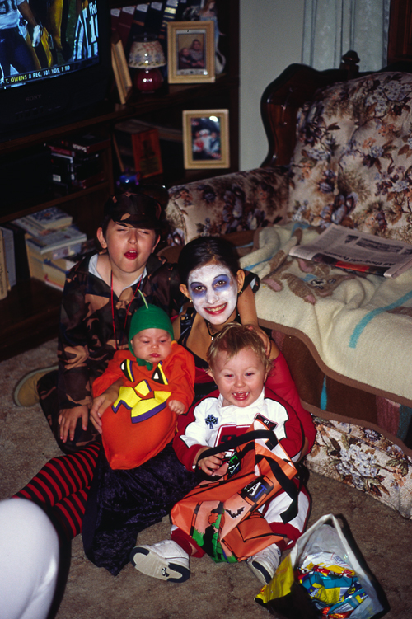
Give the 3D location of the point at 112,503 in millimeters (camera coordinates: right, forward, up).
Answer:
(-266, 1593, -550)

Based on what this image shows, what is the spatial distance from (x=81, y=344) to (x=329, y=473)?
92 cm

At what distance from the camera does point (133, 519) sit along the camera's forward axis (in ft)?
5.28

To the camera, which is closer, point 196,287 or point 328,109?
point 196,287

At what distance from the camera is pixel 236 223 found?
2.30 m

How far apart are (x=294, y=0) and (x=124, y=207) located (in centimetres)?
197

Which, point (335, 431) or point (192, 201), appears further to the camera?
point (192, 201)

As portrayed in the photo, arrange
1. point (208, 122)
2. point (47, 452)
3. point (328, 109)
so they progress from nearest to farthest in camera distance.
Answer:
point (47, 452) → point (328, 109) → point (208, 122)

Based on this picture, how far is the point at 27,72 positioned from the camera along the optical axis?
221 cm

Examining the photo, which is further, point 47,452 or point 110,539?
point 47,452

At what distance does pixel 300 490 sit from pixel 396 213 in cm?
115

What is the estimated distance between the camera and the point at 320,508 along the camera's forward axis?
1.74 metres

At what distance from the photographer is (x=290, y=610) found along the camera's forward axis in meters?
1.36

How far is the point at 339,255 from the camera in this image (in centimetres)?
208

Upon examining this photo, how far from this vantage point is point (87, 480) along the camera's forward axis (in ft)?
5.60

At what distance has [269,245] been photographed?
7.00 feet

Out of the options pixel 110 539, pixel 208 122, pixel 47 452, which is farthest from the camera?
pixel 208 122

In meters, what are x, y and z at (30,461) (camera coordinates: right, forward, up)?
(-0.61, 1.94, -0.53)

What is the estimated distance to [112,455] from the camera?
65.1 inches

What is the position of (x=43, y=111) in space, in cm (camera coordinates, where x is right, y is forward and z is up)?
(-67, 230, 81)

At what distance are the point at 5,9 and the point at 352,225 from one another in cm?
156

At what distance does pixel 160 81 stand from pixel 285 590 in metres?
2.44

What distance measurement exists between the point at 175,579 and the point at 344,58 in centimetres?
225
